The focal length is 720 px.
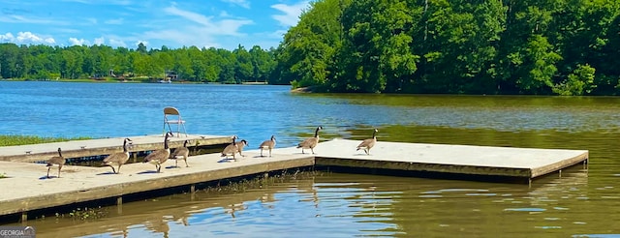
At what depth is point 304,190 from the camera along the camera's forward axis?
16156mm

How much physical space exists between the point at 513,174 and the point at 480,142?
10.9 meters

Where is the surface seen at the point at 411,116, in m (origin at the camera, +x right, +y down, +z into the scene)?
(6.03, -0.14, 43.09)

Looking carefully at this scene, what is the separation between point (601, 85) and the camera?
77.8m

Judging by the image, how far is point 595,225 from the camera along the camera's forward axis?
1220 cm

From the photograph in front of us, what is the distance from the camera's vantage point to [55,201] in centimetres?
1217

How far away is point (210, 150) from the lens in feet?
82.1

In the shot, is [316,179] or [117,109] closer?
[316,179]

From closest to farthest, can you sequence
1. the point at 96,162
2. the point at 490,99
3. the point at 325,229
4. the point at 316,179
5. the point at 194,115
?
the point at 325,229
the point at 316,179
the point at 96,162
the point at 194,115
the point at 490,99

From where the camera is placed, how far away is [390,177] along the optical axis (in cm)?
1781

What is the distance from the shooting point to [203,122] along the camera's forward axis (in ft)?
133

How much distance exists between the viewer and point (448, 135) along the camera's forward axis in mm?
30453

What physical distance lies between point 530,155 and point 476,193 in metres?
4.50

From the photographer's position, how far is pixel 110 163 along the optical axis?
14586 millimetres

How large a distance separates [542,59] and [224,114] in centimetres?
4323

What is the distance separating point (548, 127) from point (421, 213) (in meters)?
23.2

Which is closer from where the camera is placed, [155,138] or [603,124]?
[155,138]

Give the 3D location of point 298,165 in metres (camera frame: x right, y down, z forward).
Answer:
(-0.28, 1.19, 18.28)

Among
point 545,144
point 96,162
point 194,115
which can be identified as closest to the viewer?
point 96,162

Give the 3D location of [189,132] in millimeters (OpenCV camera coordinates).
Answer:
(-5588, 606, 33500)

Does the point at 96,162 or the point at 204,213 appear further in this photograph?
the point at 96,162

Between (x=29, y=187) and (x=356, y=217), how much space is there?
19.2ft

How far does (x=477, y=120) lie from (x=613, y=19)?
4580 cm
